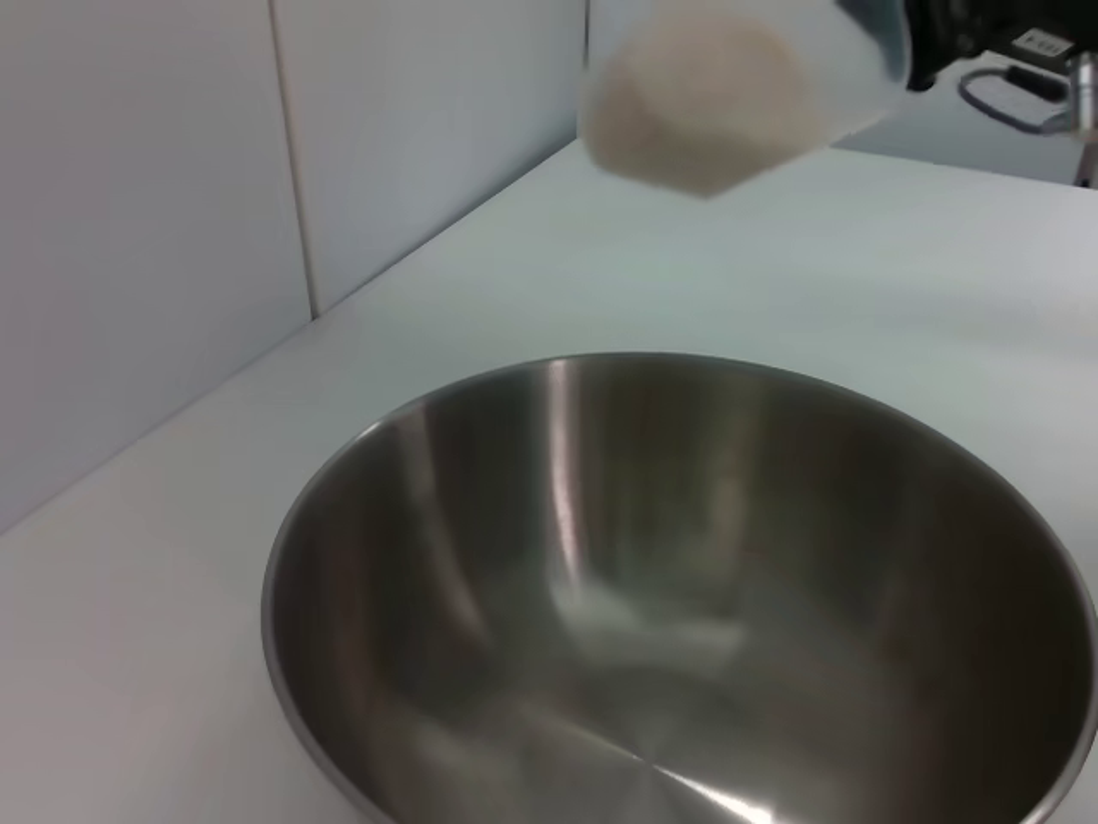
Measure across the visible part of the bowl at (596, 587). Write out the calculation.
Physical size: about 21.4 cm
Opposite edges: (265, 589), (1085, 589)
Size in pixels = 1085 - 265 = 820 px
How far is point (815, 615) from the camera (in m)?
0.362
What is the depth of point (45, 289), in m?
0.420
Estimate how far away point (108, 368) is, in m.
0.461
